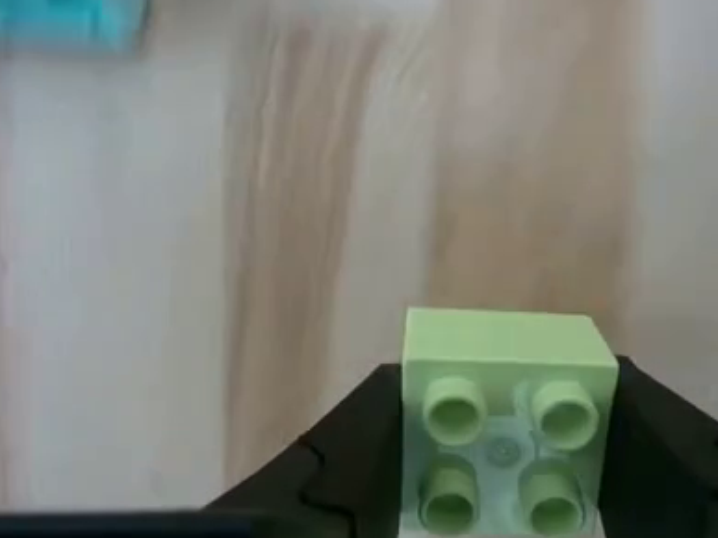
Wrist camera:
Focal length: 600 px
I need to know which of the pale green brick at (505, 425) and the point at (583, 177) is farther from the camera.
point at (583, 177)

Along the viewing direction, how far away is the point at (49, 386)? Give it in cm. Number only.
14.0

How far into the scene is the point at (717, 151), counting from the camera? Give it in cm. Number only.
12.3

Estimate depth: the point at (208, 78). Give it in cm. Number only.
13.0

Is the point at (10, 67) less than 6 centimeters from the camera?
No.

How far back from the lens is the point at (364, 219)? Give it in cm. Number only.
13.1

